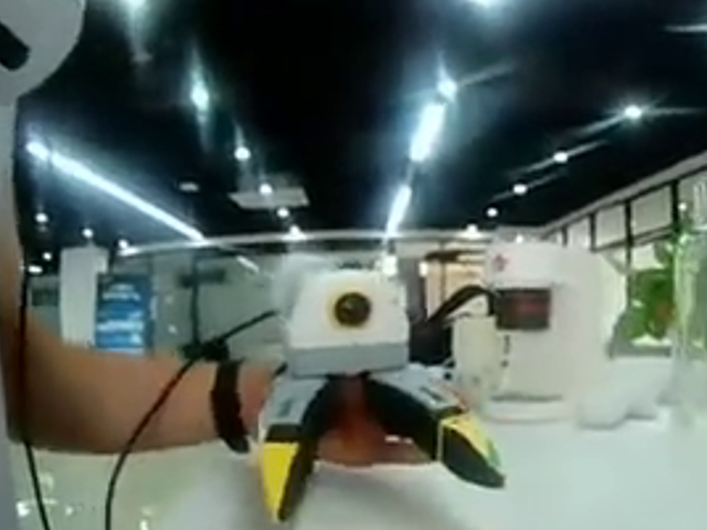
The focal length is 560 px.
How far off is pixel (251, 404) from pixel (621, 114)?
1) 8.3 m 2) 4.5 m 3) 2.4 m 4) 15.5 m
2
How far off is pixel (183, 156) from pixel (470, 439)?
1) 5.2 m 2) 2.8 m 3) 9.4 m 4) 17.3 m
1
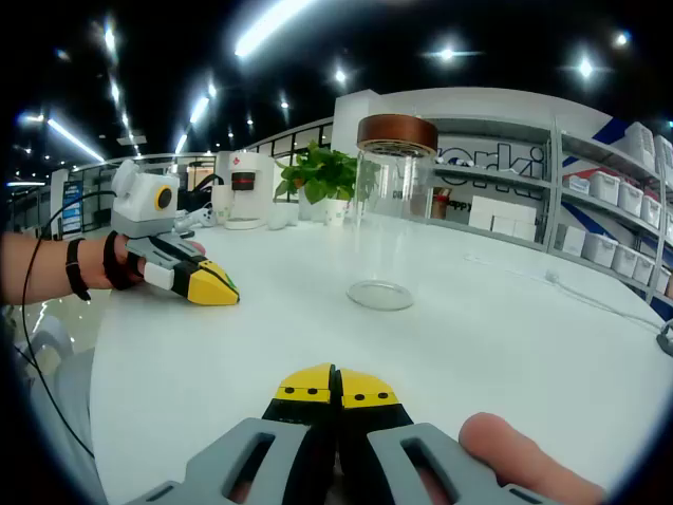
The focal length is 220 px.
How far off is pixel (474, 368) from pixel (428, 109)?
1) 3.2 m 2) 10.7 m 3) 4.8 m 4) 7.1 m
1
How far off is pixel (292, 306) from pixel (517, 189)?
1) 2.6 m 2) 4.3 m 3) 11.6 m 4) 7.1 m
1
